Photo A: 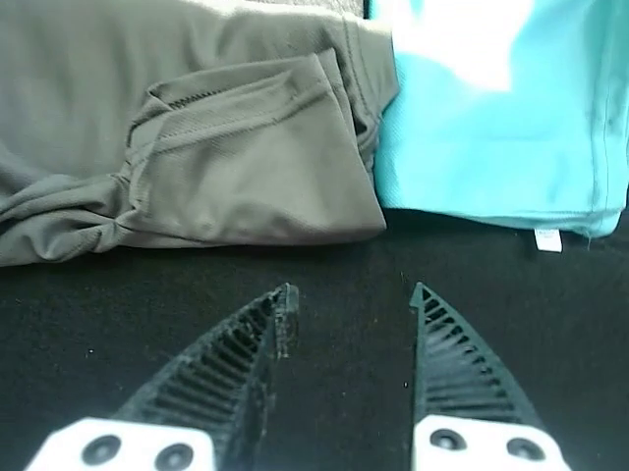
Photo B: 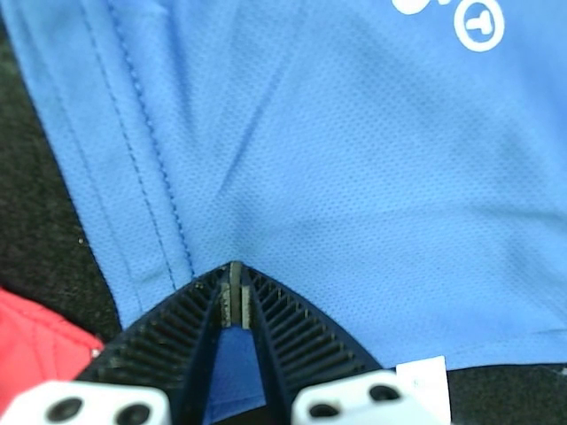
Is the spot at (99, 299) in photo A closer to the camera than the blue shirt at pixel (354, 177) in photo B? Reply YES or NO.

NO

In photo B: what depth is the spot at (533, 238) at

133mm

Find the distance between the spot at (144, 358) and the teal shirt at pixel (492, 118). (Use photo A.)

234mm

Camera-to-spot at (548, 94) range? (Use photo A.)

261mm

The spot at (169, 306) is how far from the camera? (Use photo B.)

102mm

